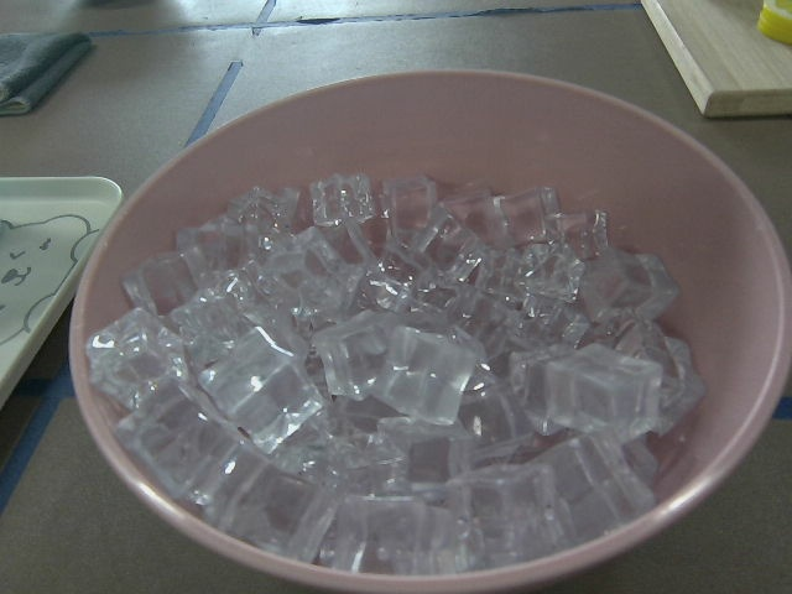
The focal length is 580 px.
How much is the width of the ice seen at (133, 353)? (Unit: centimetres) 2.7
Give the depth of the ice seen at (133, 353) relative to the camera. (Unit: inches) 6.0
